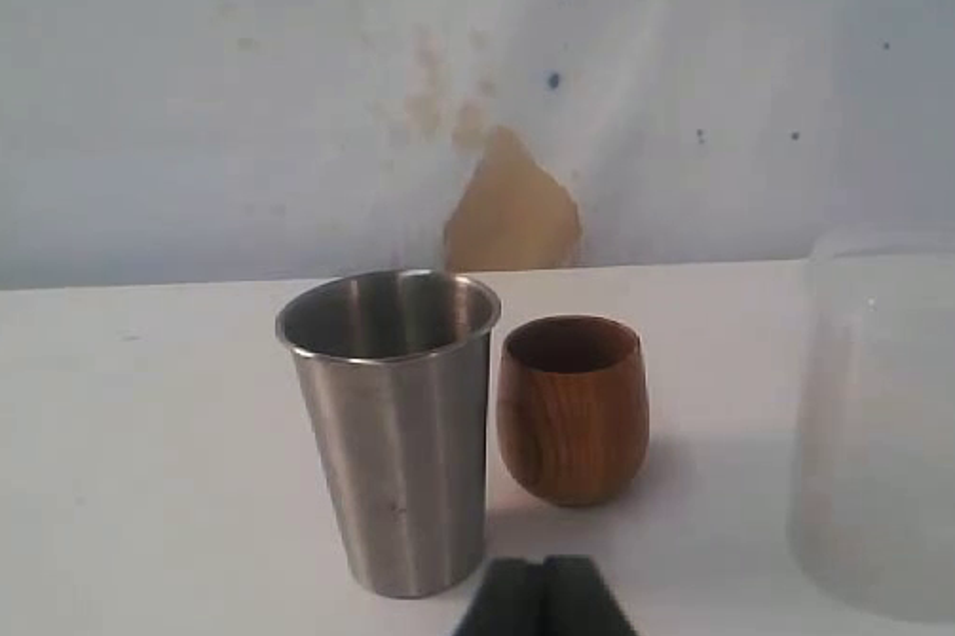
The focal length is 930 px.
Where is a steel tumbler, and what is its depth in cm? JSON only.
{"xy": [395, 433], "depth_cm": 35.0}
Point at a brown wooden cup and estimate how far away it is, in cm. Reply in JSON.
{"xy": [572, 407], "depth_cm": 42.8}
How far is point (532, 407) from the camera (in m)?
0.43
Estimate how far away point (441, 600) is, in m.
0.41
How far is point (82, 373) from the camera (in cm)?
60.8
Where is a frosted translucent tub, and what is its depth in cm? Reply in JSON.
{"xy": [916, 422], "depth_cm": 33.3}
